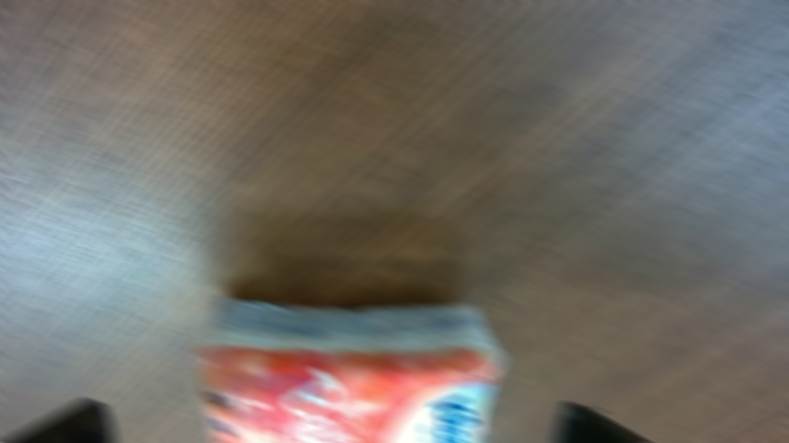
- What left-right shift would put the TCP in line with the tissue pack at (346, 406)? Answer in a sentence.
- I need to move sideways to line up with the tissue pack at (346, 406), and the move is 0.3 centimetres to the right.
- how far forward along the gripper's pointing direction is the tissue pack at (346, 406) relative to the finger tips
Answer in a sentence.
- The tissue pack at (346, 406) lies ahead of the gripper tips, along the gripper axis, by 1.0 centimetres.
